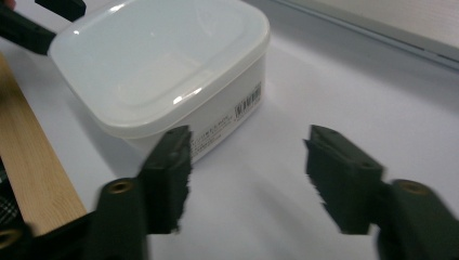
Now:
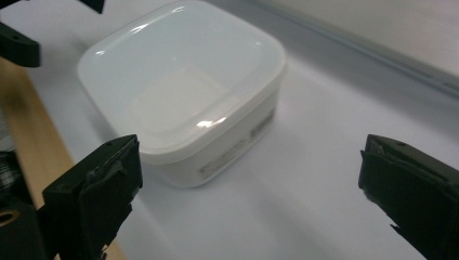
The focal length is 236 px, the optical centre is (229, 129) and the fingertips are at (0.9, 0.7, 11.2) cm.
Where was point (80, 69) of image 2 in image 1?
[54, 50]
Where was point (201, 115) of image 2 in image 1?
[177, 87]
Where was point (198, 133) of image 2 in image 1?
[173, 105]
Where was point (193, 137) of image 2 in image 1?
[167, 108]
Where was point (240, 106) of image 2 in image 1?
[218, 77]
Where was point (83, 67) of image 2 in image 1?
[57, 49]
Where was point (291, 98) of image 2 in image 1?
[280, 77]
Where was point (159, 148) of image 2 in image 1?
[133, 121]
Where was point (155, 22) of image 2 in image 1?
[134, 1]
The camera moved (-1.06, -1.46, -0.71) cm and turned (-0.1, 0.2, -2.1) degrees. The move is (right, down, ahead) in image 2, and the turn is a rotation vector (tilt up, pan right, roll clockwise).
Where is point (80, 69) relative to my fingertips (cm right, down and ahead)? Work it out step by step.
In image 1: (54, 50)
Lens distortion: small
With the camera's turn undone = (54, 50) rotated by (0.1, -0.2, 2.1) degrees = (56, 43)
Disparity in y = 43 - 69 = -26 px
Pixels from centre = 43 - 129 = -86 px
Depth = (focal length × move down - pixels from centre × move ahead) / disparity = (236 × (-1.46) - (-86) × (-0.71)) / (-26) = (-344.56 - 61.06) / (-26) = -405.62 / (-26) = 15.6 cm
Right of the camera = (x - centre x) × depth / focal length = (80 - 229) × 15.6 / 236 = -9.8 cm
Down from the camera = (y - centre y) × depth / focal length = (69 - 129) × 15.6 / 236 = -4.0 cm
Offset = (right, down, depth) - fingertips = (-9.8, -4.0, 15.6) - (0.9, 0.7, 11.2) = (-10.7, -4.7, 4.4) cm
Would the fingertips close on that exact spot? no
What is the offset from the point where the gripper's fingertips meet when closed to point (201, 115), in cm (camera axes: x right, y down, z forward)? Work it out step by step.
In image 1: (177, 87)
Lens distortion: small
With the camera's turn undone = (177, 87) rotated by (0.1, -0.2, 2.1) degrees = (178, 85)
Disparity in y = 85 - 115 = -30 px
Pixels from centre = 85 - 129 = -44 px
Depth = (focal length × move down - pixels from centre × move ahead) / disparity = (236 × (-1.46) - (-44) × (-0.71)) / (-30) = (-344.56 - 31.24) / (-30) = -375.8 / (-30) = 12.5 cm
Right of the camera = (x - centre x) × depth / focal length = (201 - 229) × 12.5 / 236 = -1.5 cm
Down from the camera = (y - centre y) × depth / focal length = (115 - 129) × 12.5 / 236 = -0.7 cm
Offset = (right, down, depth) - fingertips = (-1.5, -0.7, 12.5) - (0.9, 0.7, 11.2) = (-2.4, -1.4, 1.3) cm
Would the fingertips close on that exact spot? no
